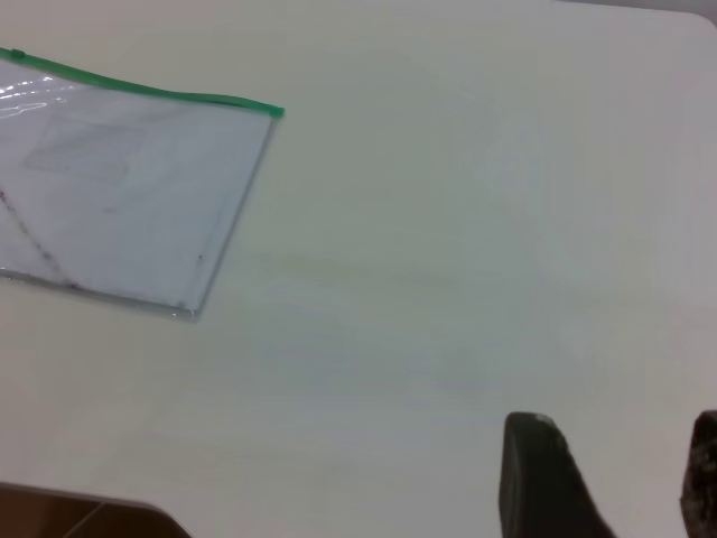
Find the bag and give the pixel. -> (124, 191)
Of point (180, 472) and point (322, 104), which one is farther from the camera? -> point (322, 104)
In this picture, how far from the camera is point (273, 278)? -> 543 mm
